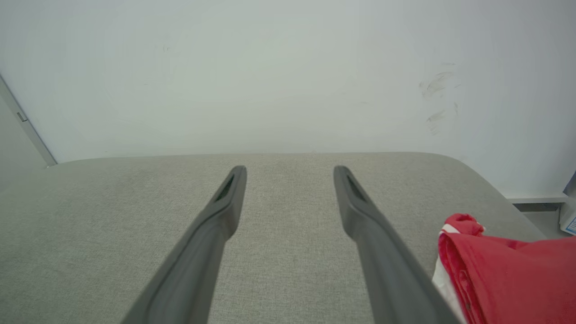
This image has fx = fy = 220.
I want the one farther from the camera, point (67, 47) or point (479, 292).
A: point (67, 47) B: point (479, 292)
A
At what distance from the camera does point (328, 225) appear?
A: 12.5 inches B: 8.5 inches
A
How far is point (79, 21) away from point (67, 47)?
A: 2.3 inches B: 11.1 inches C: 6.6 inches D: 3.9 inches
D
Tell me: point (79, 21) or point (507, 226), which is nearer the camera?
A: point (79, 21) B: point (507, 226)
B
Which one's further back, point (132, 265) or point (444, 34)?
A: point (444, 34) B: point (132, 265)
A
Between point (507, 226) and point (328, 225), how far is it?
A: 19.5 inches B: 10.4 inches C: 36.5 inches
B
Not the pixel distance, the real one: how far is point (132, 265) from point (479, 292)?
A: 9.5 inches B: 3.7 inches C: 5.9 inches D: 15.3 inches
D
